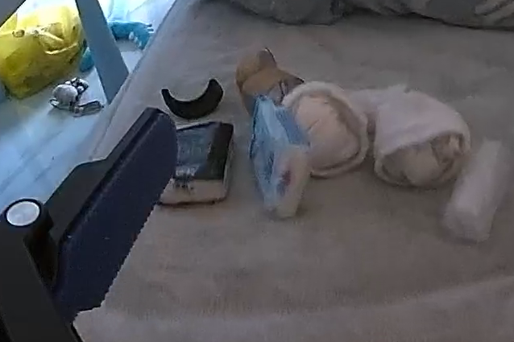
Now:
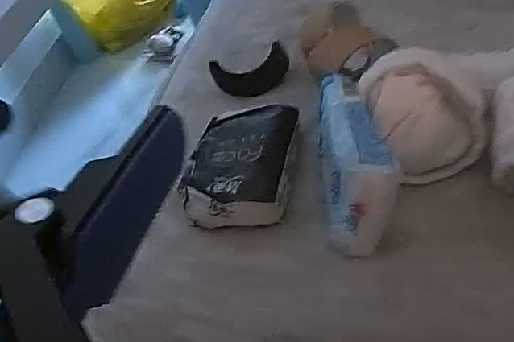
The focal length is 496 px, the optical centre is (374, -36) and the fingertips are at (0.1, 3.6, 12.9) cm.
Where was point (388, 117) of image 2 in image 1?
[305, 120]
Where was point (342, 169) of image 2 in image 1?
[276, 150]
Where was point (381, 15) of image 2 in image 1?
[292, 65]
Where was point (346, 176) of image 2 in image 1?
[278, 155]
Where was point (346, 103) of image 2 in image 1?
[276, 111]
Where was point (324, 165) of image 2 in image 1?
[256, 159]
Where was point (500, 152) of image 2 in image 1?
[380, 147]
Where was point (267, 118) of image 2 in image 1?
[211, 130]
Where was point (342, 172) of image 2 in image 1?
[276, 152]
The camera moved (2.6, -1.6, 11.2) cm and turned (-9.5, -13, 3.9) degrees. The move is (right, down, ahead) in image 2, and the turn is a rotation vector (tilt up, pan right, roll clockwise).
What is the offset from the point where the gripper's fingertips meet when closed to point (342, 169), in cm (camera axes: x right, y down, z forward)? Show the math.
In image 1: (276, 150)
Lens distortion: large, but it has little effect on this depth
Without the rotation = (276, 150) rotated by (9.5, 13, -3.9) degrees = (401, 61)
Disparity in y = 61 - 169 = -108 px
Pixels from centre = 61 - (-36) = 97 px
Depth = (focal length * move down - pixels from centre * move ahead) / disparity = (496 * (-1.6) - 97 * 11.2) / (-108) = (-793.6 - 1086.4) / (-108) = -1880 / (-108) = 17.4 cm
Right of the camera: about -1.2 cm
Down from the camera: about 7.7 cm
Offset = (right, down, depth) - fingertips = (-1.2, 7.7, 17.4) - (0.1, 3.6, 12.9) = (-1.3, 4.1, 4.5) cm
Between the fingers? no
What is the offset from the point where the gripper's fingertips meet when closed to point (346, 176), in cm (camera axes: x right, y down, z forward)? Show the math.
In image 1: (278, 155)
Lens distortion: large, but it has little effect on this depth
Without the rotation = (278, 155) rotated by (9.5, 13, -3.9) degrees = (403, 65)
Disparity in y = 65 - 176 = -111 px
Pixels from centre = 65 - (-36) = 101 px
Depth = (focal length * move down - pixels from centre * move ahead) / disparity = (496 * (-1.6) - 101 * 11.2) / (-111) = (-793.6 - 1131.2) / (-111) = -1924.8 / (-111) = 17.3 cm
Right of the camera: about -1.1 cm
Down from the camera: about 7.9 cm
Offset = (right, down, depth) - fingertips = (-1.1, 7.9, 17.3) - (0.1, 3.6, 12.9) = (-1.2, 4.3, 4.4) cm
Between the fingers? no
